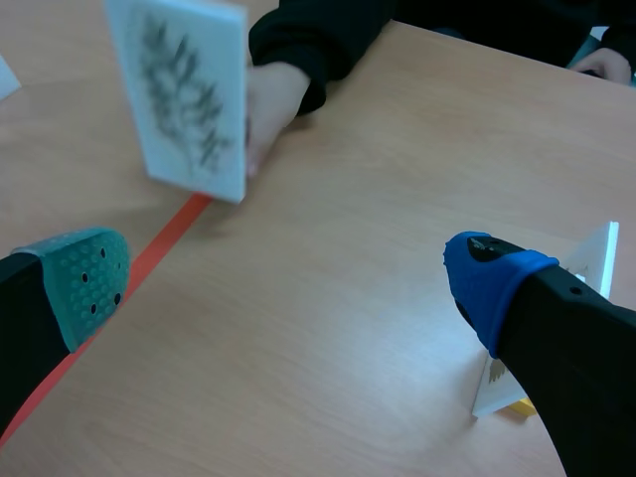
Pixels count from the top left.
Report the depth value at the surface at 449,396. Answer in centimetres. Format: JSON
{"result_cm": 29.3}
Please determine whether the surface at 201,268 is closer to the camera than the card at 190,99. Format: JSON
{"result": false}
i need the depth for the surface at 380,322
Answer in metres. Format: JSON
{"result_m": 0.323}
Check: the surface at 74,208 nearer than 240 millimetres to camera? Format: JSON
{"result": false}
